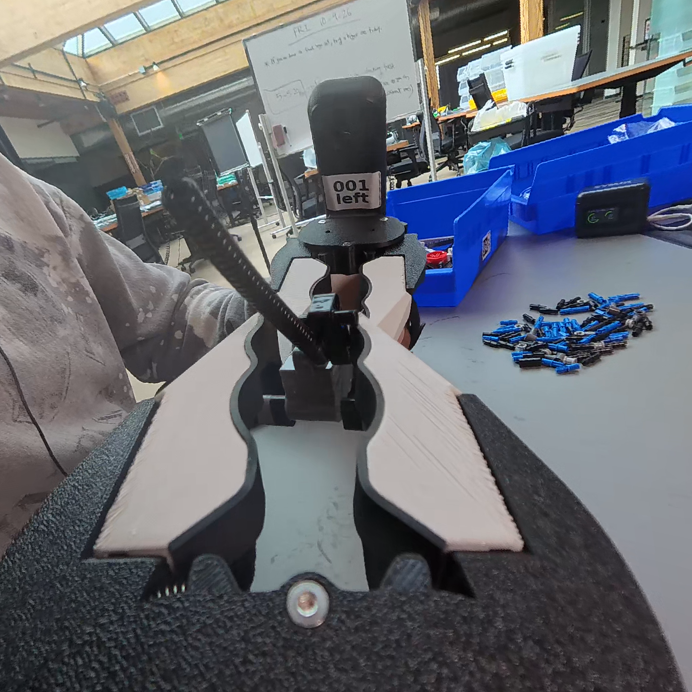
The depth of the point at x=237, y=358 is 105 mm.
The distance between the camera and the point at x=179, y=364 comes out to 415 mm.
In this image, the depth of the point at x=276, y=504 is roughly 267 mm.
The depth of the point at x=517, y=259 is 560 mm.
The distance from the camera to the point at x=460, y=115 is 4848 mm.
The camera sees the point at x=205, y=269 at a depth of 4502 mm.
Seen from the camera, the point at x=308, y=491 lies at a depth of 272 mm.
